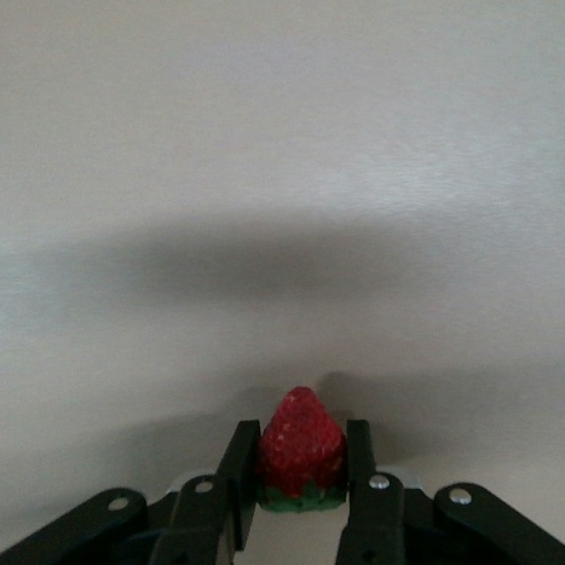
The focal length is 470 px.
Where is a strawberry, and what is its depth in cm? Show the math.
Position in the image: (300, 467)
Opposite edges: (301, 387), (301, 511)
Size in the image = 511 - 387 = 124 px
True size ≈ 3.6 cm
Depth = focal length · true size / size in the image = 470 · 3.6 / 124 = 13.6 cm
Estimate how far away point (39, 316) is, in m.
0.160
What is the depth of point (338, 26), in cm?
14.9
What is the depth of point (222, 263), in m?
0.157
